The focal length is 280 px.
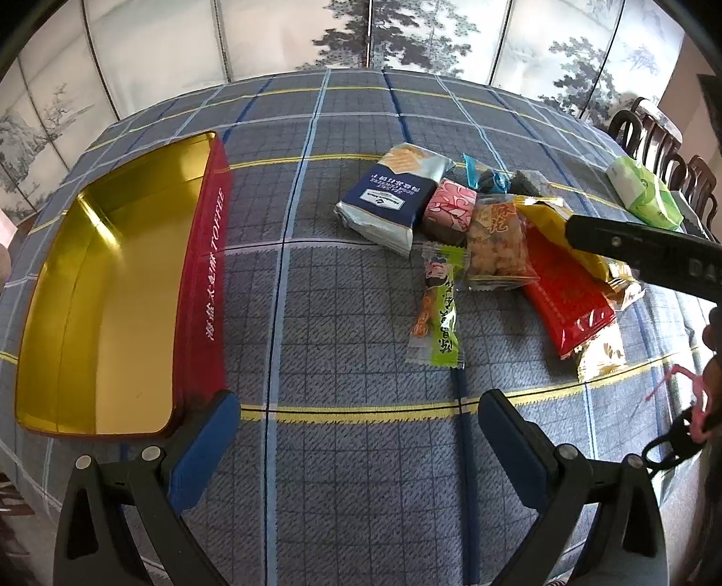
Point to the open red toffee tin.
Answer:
(204, 291)

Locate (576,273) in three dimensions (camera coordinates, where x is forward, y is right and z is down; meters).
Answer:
(0.156, 0.149, -0.016)

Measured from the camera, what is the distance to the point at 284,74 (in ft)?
1.341

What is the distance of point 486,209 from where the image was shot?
184 mm

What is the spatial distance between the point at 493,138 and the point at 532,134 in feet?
0.365

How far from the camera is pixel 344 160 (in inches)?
9.58

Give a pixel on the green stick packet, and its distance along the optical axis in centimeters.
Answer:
[437, 319], 15.2 centimeters

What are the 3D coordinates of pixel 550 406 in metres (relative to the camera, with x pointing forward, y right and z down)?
(0.136, 0.117, 0.068)

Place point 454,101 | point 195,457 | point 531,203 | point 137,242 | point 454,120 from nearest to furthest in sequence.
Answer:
point 195,457
point 531,203
point 137,242
point 454,120
point 454,101

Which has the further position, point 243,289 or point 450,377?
point 243,289

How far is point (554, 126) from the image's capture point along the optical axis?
1.225 feet

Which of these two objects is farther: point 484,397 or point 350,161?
point 350,161

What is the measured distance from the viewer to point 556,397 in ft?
0.457

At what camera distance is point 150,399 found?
132 millimetres

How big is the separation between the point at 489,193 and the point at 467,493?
0.718 feet

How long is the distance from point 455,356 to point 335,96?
37.8cm

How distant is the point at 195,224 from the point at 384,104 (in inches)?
12.25

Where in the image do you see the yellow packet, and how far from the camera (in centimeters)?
[545, 218], 15.5 centimeters

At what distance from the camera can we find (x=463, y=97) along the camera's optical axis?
0.370 m

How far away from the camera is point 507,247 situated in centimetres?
15.8
